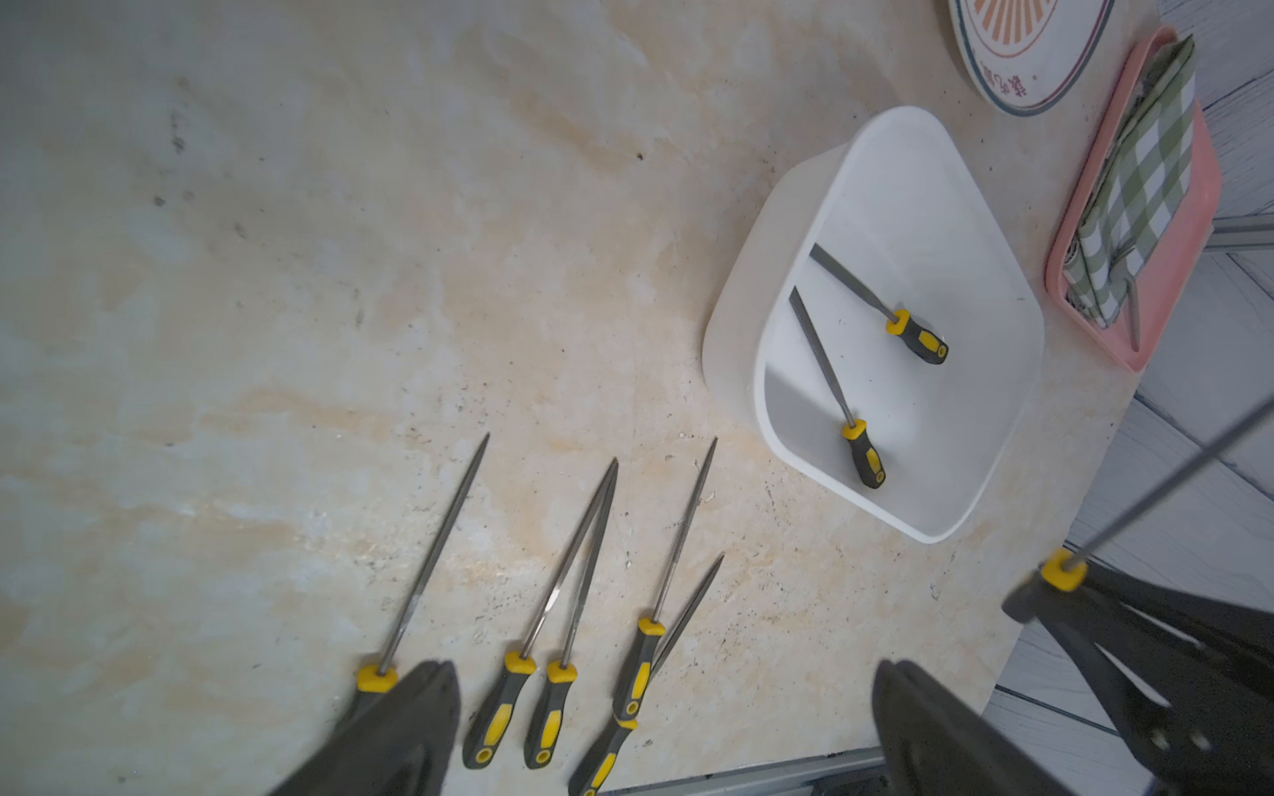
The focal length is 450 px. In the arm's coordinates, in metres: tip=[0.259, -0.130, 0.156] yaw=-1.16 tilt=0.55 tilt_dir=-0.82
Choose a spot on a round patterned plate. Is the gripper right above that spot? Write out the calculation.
Round patterned plate: at (1028, 42)
Spot straight below the gripper: (499, 447)
Error right in the image ≈ 0.362 m
Error up in the image ≈ 0.211 m
Image right, in the arm's axes = (cos(yaw), sin(yaw)) = (cos(-1.16), sin(-1.16)) = (0.399, -0.917)
Image up, in the arm's axes = (-sin(yaw), cos(yaw)) = (0.917, 0.399)
Move = error right × image right + error up × image up = 0.362 × (0.399, -0.917) + 0.211 × (0.917, 0.399) = (0.338, -0.248) m
New position = tip + move = (0.259, -0.130) + (0.338, -0.248) = (0.597, -0.378) m
Distance to move = √(0.338² + (-0.248)²) = 0.419 m
Lined up (within 0.02 m)? 0.419 ≥ 0.02, so no
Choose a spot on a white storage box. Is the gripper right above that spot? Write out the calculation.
White storage box: at (886, 200)
Spot straight below the gripper: (499, 447)
Error right in the image ≈ 0.220 m
Error up in the image ≈ 0.110 m
Image right, in the arm's axes = (cos(yaw), sin(yaw)) = (cos(-1.16), sin(-1.16)) = (0.399, -0.917)
Image up, in the arm's axes = (-sin(yaw), cos(yaw)) = (0.917, 0.399)
Move = error right × image right + error up × image up = 0.220 × (0.399, -0.917) + 0.110 × (0.917, 0.399) = (0.189, -0.158) m
New position = tip + move = (0.259, -0.130) + (0.189, -0.158) = (0.448, -0.288) m
Distance to move = √(0.189² + (-0.158)²) = 0.246 m
Lined up (within 0.02 m)? 0.246 ≥ 0.02, so no
